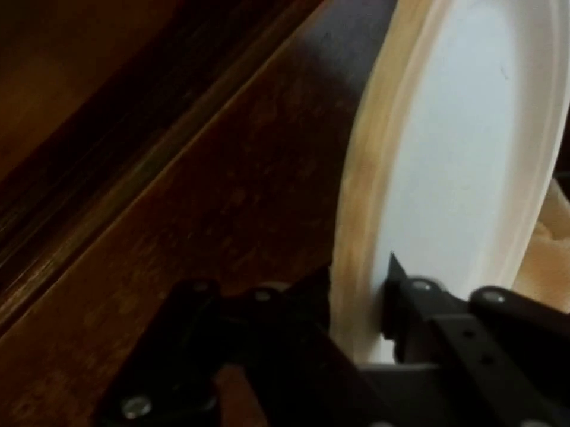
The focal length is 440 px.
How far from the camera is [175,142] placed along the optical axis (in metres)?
0.271

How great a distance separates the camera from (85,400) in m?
0.267

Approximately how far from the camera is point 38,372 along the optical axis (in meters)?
0.248

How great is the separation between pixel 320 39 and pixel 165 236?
17.4cm

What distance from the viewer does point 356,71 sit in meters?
0.332

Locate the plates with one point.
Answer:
(461, 148)

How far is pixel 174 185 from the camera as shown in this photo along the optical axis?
0.271 meters

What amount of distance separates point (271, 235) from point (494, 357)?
0.238 meters

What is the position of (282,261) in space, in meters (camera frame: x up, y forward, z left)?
(-0.037, 0.329, 0.002)

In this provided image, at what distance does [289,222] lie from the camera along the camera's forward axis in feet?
1.069

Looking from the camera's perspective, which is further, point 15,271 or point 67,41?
point 67,41

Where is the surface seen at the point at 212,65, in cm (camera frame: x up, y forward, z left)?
(9.7, 28.4, 4.7)

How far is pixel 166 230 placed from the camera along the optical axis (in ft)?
0.898

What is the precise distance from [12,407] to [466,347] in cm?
25.9

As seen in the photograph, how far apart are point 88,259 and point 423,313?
0.206 meters

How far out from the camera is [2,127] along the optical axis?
87.0cm

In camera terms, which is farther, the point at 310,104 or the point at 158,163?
the point at 310,104

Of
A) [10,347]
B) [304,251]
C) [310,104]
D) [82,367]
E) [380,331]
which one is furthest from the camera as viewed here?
[304,251]
